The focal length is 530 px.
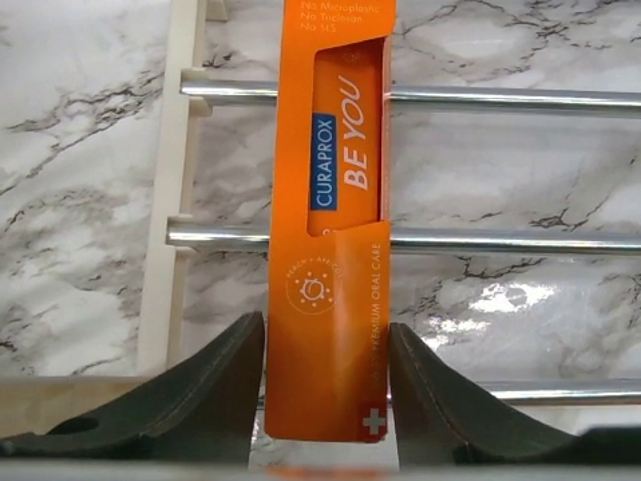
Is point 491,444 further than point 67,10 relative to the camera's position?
No

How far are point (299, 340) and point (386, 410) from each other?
0.098 ft

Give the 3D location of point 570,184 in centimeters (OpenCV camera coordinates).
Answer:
(10.8, -2.4, 22.2)

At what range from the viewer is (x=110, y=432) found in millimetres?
74

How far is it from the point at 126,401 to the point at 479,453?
6.0 centimetres

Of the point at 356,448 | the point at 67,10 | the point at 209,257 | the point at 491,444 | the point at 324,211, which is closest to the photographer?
the point at 491,444

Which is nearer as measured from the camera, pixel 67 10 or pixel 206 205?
pixel 206 205

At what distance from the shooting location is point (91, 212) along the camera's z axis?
0.223 m

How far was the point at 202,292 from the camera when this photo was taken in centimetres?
21.3

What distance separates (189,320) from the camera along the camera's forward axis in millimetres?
211

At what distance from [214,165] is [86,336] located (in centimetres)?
8.7

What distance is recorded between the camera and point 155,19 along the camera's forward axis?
246 millimetres

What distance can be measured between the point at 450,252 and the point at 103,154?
15.2cm

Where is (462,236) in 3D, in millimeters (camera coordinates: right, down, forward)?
(58, -2, 214)

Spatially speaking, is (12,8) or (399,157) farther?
(12,8)

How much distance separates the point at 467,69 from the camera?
0.237 m

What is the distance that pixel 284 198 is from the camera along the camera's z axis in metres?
0.149

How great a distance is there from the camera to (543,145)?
0.746 ft

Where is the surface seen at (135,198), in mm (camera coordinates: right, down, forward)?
(-77, -17, 224)

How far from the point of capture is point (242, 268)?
0.216 metres

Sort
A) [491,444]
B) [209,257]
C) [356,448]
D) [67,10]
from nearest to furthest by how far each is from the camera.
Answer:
[491,444], [356,448], [209,257], [67,10]

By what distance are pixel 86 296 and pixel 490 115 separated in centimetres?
18.7
